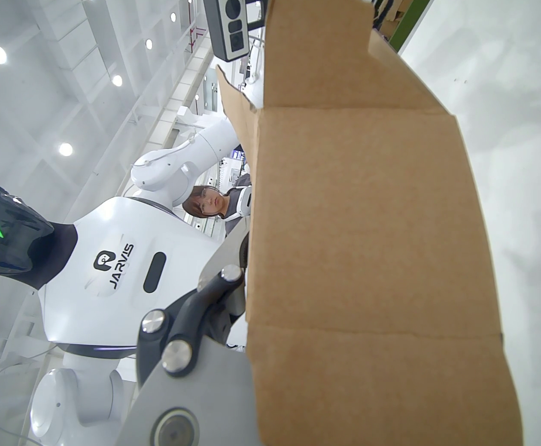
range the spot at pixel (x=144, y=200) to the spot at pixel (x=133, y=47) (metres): 5.81
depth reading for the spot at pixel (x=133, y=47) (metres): 3.90
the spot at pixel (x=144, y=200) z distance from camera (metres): 0.42
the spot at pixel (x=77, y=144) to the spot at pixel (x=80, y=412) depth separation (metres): 3.34
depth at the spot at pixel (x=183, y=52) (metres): 5.44
